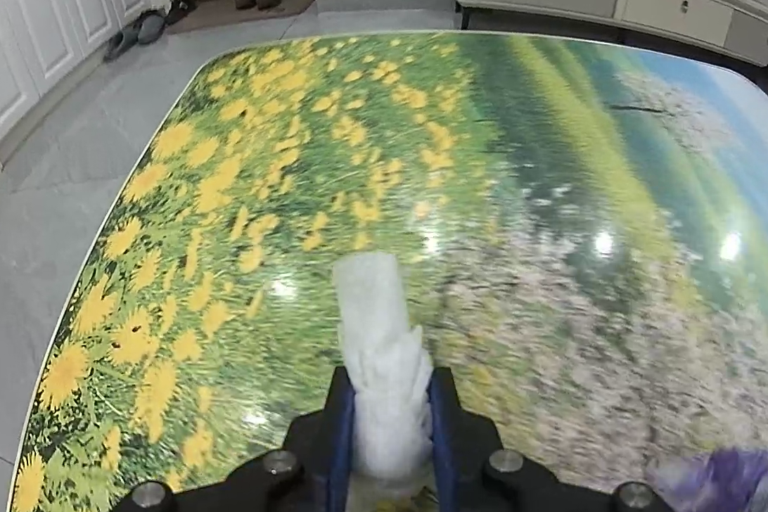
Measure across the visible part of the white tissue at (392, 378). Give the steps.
Real size ~ 2.0 cm
Edges: (352, 382), (430, 376)
Apparent size = sqrt((430 - 352)**2 + (382 - 376)**2) = 78 px
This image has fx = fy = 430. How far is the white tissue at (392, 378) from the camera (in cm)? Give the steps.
Depth = focal length * real size / apparent size = 430 * 2.0 / 78 = 11.0 cm
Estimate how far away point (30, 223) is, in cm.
88.0
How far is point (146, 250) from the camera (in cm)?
19.1
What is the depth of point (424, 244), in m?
0.185
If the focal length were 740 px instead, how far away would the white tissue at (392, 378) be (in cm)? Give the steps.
Depth = focal length * real size / apparent size = 740 * 2.0 / 78 = 19.0 cm
